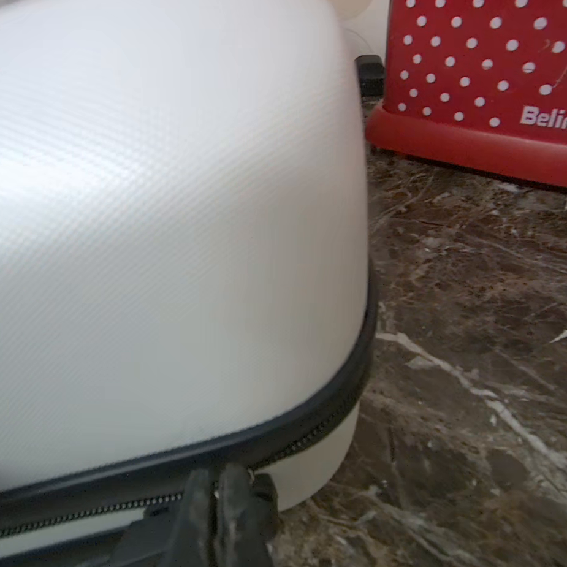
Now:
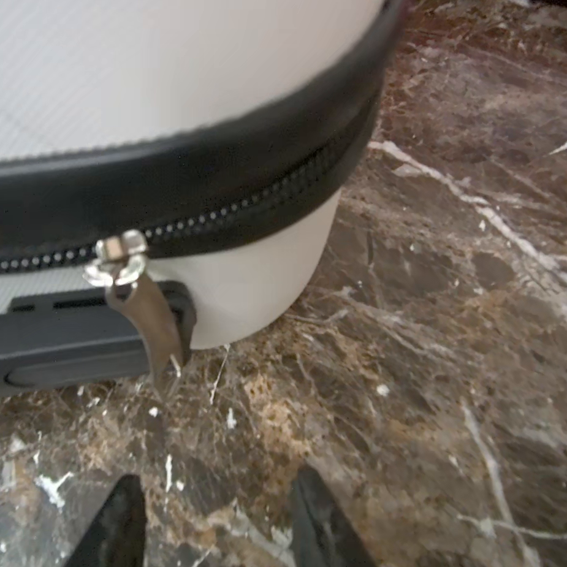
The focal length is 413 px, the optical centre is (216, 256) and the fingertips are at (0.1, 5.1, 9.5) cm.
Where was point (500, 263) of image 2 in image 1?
[514, 461]
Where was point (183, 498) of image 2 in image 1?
out of view
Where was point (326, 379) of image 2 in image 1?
out of view
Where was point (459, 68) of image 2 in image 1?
[459, 256]
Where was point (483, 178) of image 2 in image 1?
[490, 370]
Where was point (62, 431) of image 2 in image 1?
out of view
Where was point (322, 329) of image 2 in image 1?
[353, 532]
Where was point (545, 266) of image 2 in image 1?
[557, 465]
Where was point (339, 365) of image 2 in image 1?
out of view
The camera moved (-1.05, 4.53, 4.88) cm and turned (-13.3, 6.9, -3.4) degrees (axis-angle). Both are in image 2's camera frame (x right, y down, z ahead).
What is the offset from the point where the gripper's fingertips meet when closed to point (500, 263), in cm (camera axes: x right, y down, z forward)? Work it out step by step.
Same point in image 1: (514, 461)
Lens distortion: small, but non-square pixels can throw off triangulation
Depth ≈ 17.4 cm
Right of the camera = (x - centre x) × depth / focal length = (500 - 216) × 17.4 / 413 = 12.0 cm
Down from the camera = (y - centre y) × depth / focal length = (263 - 256) × 17.4 / 413 = 0.3 cm
From the fingertips = (right, down, depth) - fingertips = (12.0, 0.3, 17.4) - (0.1, 5.1, 9.5) = (11.9, -4.8, 7.9) cm
Is that point where the fingertips would close? no
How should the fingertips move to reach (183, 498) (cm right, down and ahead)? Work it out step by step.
Same point in image 1: out of view, so can't triangulate
Depth ≈ 14.1 cm
Right of the camera ≈ -1.1 cm
Down from the camera ≈ 7.7 cm
From the fingertips = (right, down, depth) - fingertips = (-1.1, 7.7, 14.1) - (0.1, 5.1, 9.5) = (-1.2, 2.6, 4.6) cm
Is that point where the fingertips would close? no
